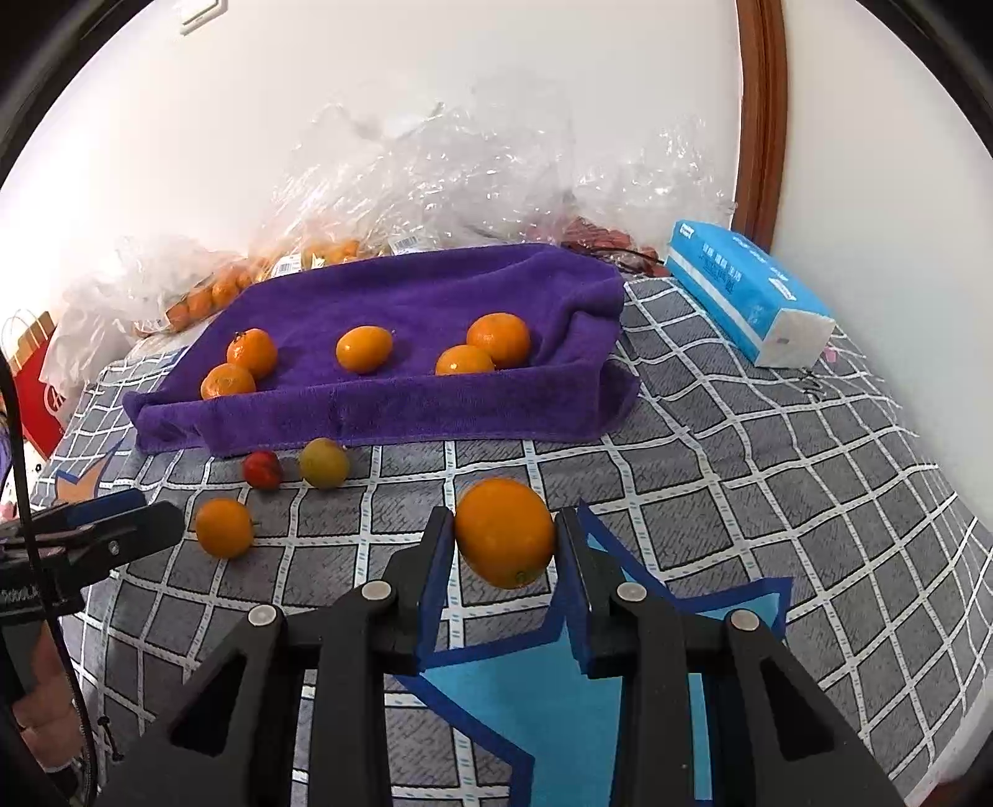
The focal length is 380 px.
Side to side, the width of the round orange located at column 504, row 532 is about 3 cm.
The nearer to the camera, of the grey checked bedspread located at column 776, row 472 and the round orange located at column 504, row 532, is the round orange.
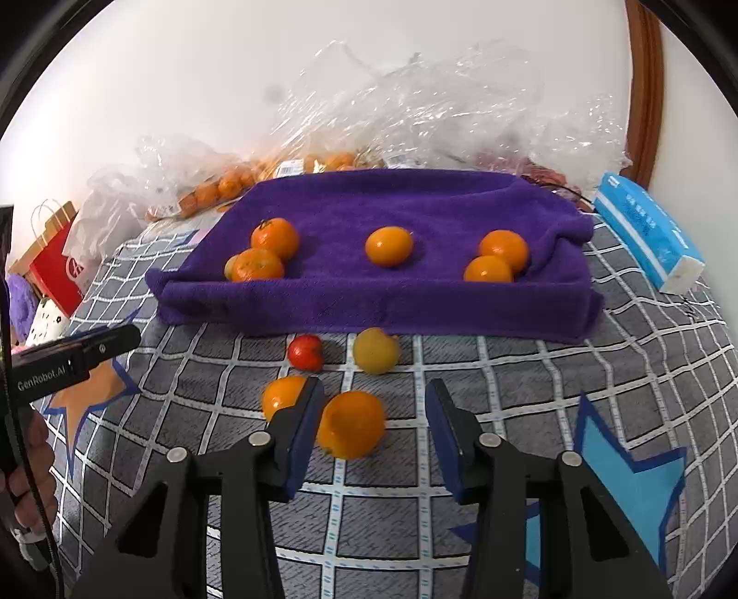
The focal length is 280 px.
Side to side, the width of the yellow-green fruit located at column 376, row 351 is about 3 cm.
